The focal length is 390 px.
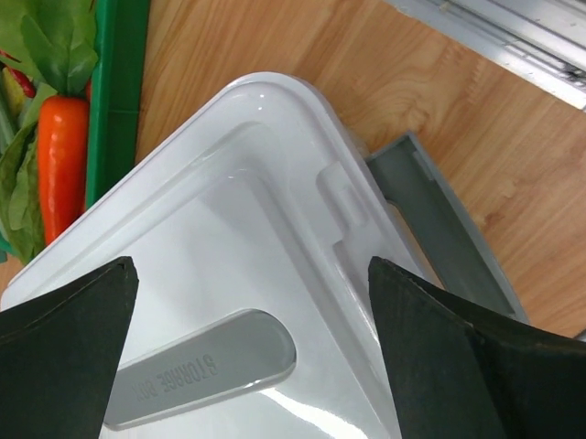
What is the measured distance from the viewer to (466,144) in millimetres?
273

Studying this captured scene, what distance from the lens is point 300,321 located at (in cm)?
16.8

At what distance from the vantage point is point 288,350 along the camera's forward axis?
174mm

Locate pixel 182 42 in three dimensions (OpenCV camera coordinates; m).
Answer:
(-0.099, -0.158, 0.340)

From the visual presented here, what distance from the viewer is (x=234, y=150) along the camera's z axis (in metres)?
0.16

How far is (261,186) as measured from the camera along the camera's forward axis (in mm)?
161

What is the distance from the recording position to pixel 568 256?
26.5cm

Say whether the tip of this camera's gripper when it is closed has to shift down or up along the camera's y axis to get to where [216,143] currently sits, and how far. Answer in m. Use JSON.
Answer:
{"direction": "up", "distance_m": 0.050}

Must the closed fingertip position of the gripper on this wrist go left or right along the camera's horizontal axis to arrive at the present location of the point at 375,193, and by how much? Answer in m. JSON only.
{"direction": "right", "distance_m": 0.052}

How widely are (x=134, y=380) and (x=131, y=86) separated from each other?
259 mm

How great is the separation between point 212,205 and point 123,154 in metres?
0.24

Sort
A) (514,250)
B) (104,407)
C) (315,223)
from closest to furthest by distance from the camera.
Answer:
(104,407) → (315,223) → (514,250)

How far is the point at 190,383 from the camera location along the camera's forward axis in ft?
0.66

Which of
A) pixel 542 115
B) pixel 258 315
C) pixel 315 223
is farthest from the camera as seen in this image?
pixel 542 115

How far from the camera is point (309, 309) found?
0.17 metres

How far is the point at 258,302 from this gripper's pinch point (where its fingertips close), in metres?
0.03

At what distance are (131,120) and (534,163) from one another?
0.33 metres

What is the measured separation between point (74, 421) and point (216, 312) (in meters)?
0.10

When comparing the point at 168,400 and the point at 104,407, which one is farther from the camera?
the point at 168,400

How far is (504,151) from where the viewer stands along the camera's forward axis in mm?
266

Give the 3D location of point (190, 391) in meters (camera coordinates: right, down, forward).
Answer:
(-0.054, 0.091, 0.203)

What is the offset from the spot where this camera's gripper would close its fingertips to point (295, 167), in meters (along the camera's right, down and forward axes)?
(0.022, -0.037, 0.006)

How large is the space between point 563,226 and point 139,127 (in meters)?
0.35

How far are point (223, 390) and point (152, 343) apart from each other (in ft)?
0.15

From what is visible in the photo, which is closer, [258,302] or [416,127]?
[258,302]

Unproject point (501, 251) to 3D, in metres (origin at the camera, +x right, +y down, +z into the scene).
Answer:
(0.139, 0.021, 0.279)

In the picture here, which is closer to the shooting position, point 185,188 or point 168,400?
point 185,188
